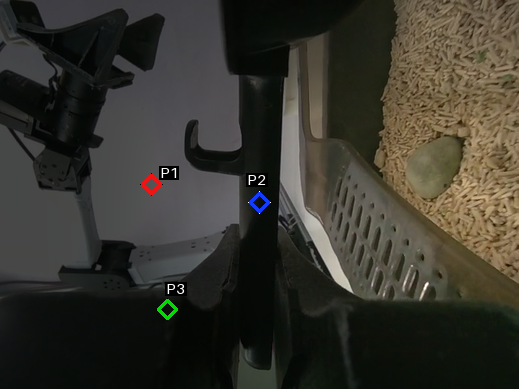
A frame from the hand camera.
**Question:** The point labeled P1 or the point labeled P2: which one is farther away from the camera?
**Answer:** point labeled P1

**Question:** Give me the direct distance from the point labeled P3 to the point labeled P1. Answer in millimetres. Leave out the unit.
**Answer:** 925

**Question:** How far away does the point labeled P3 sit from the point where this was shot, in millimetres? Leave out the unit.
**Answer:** 34

